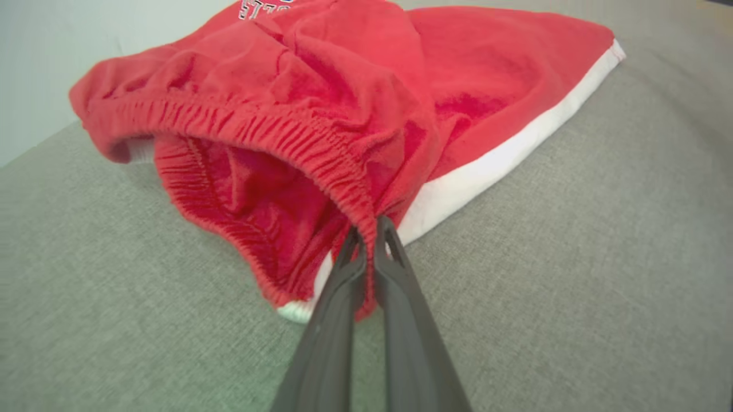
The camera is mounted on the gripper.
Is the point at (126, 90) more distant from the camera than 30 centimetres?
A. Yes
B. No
B

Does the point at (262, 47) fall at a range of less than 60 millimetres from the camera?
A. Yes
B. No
B

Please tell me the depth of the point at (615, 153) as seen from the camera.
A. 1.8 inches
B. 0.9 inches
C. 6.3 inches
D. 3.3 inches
C

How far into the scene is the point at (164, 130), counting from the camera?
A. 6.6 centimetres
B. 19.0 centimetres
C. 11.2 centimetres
C

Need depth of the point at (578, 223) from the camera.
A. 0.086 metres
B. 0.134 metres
B

